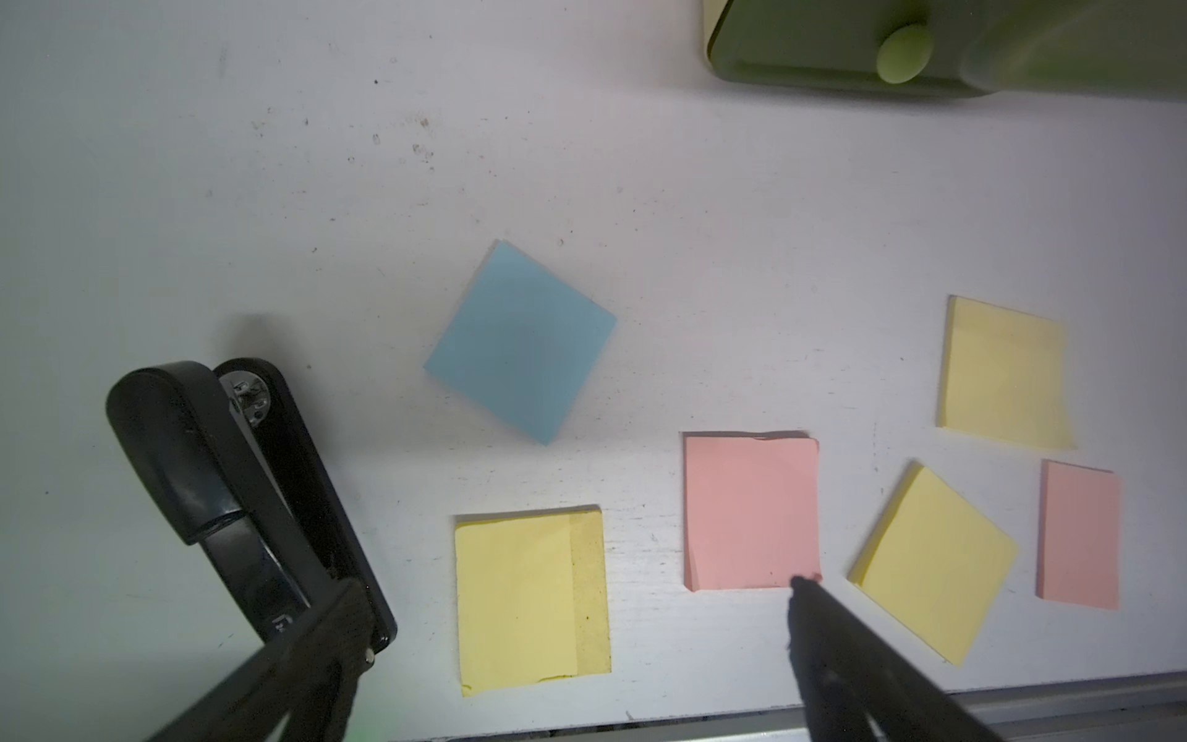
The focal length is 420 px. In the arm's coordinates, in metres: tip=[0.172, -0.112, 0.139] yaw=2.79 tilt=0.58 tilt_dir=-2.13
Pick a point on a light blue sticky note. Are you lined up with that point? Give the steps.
Light blue sticky note: pixel (517, 351)
Spot straight below the gripper: (555, 491)
Error right in the picture ≈ -0.021 m
Error up in the picture ≈ 0.071 m
Picture right, in the arm's axes = (cos(yaw), sin(yaw)) = (cos(2.79), sin(2.79)) = (-0.939, 0.344)
Picture up, in the arm's axes = (-sin(yaw), cos(yaw)) = (-0.344, -0.939)
Move = error right × picture right + error up × picture up = -0.021 × (-0.939, 0.344) + 0.071 × (-0.344, -0.939) = (-0.005, -0.074) m
Goal = tip + move = (0.172, -0.112) + (-0.005, -0.074) = (0.167, -0.186) m
Length of the move = √((-0.005)² + (-0.074)²) = 0.074 m
Lined up (within 0.02 m)? 0.074 ≥ 0.02, so no
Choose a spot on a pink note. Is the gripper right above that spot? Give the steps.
Pink note: pixel (752, 539)
Spot straight below the gripper: (555, 491)
Error right in the picture ≈ 0.108 m
Error up in the picture ≈ -0.027 m
Picture right, in the arm's axes = (cos(yaw), sin(yaw)) = (cos(2.79), sin(2.79)) = (-0.939, 0.344)
Picture up, in the arm's axes = (-sin(yaw), cos(yaw)) = (-0.344, -0.939)
Move = error right × picture right + error up × picture up = 0.108 × (-0.939, 0.344) + (-0.027) × (-0.344, -0.939) = (-0.092, 0.063) m
Goal = tip + move = (0.172, -0.112) + (-0.092, 0.063) = (0.080, -0.049) m
Length of the move = √((-0.092)² + 0.063²) = 0.112 m
Lined up (within 0.02 m)? 0.112 ≥ 0.02, so no
